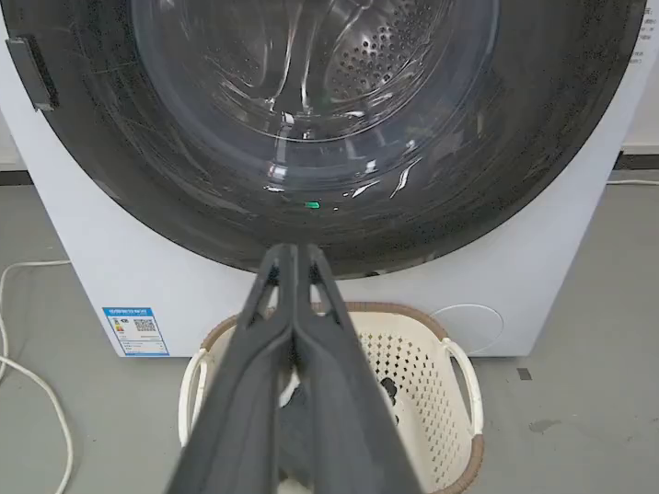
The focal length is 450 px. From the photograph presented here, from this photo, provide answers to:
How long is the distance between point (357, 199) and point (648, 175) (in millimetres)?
935

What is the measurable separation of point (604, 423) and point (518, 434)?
11.9 cm

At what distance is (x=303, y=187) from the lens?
0.471 metres

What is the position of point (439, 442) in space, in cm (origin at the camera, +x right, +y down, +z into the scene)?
(12.3, 22.2, 52.0)

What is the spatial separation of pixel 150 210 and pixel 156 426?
1.104ft

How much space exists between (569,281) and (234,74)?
685 mm

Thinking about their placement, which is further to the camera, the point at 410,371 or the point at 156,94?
the point at 410,371

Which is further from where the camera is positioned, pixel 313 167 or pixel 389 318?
pixel 389 318

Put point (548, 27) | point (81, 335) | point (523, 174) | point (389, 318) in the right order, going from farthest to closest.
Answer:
1. point (81, 335)
2. point (389, 318)
3. point (523, 174)
4. point (548, 27)

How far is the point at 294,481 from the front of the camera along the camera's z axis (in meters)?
0.514

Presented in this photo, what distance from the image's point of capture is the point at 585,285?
0.807m

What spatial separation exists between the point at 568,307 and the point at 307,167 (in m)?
0.548

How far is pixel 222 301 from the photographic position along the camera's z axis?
0.580m

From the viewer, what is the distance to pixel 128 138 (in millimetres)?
406

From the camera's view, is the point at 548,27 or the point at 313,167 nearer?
the point at 548,27

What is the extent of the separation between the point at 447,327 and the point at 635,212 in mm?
626

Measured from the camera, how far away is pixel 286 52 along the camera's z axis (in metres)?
0.419

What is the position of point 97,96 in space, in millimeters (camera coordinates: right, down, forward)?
(-206, -133, 381)

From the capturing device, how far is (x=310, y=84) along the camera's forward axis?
441 mm

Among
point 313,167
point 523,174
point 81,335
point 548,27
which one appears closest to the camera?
point 548,27

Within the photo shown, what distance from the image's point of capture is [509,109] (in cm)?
38.1

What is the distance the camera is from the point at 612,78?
0.347m

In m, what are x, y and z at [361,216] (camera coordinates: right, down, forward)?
(0.031, -0.030, 0.452)
